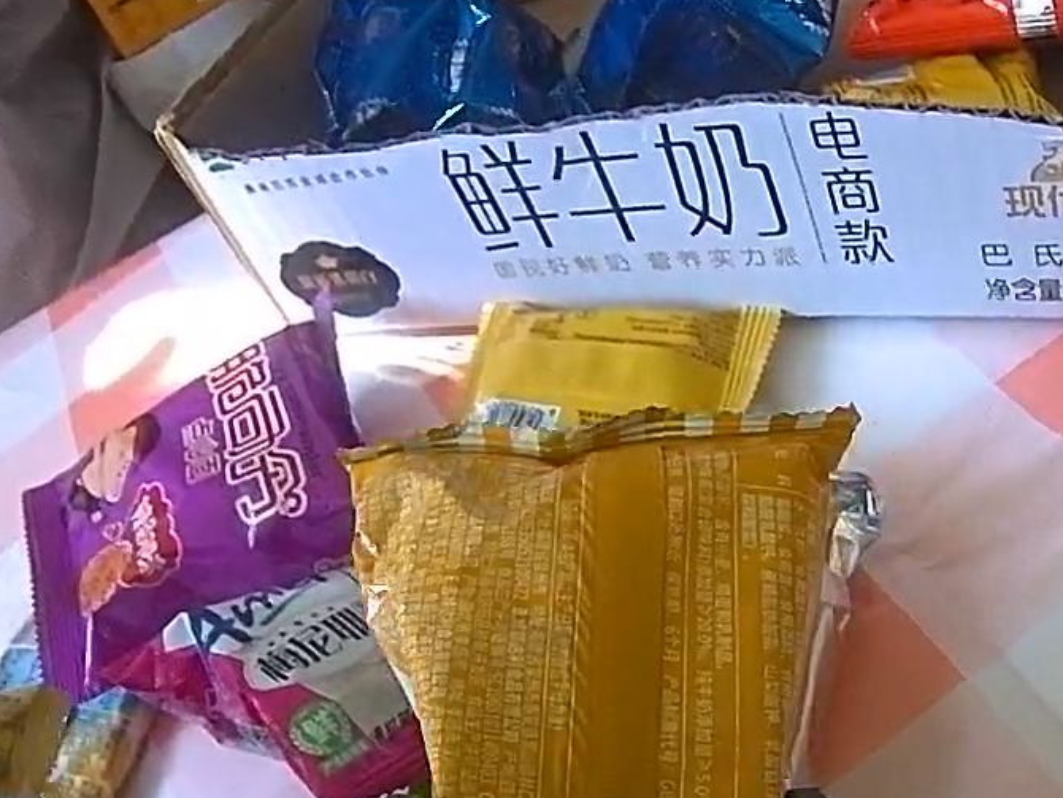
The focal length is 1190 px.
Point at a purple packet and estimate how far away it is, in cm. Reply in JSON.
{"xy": [210, 500], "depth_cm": 27.5}
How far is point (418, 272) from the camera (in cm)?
31.6
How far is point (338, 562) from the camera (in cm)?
26.9
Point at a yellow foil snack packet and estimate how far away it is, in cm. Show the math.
Location: (544, 372)
Edge pixels: (468, 366), (762, 370)
Span in pixels = √((762 − 468)² + (370 − 366)²) = 294 px
Physical span ≈ 7.4 cm
Distance from the camera = focal length × physical span / span in pixels = 1190 × 7.4 / 294 = 30.0 cm
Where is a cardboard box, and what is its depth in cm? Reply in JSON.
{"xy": [809, 207], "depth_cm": 25.6}
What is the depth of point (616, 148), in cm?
25.9
